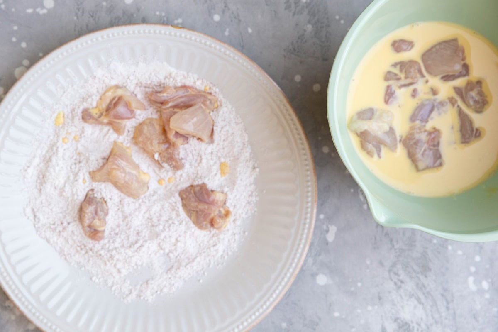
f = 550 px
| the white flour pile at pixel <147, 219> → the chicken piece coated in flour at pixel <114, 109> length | 9 cm |
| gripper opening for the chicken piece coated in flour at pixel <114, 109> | 4 cm |
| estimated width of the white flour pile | 19 cm |
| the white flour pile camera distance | 46 cm |
